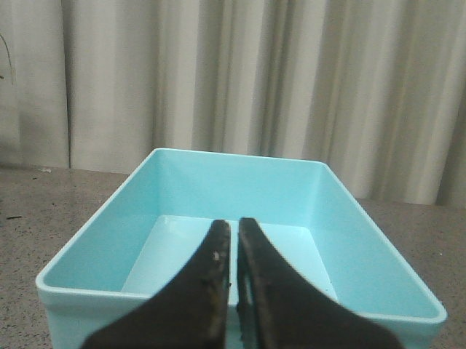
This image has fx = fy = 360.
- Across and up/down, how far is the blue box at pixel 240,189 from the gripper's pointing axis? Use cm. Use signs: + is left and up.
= (-1.5, -14.4)
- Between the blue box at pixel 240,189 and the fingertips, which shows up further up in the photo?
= The blue box at pixel 240,189.
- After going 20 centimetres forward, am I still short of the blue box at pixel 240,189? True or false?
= True.
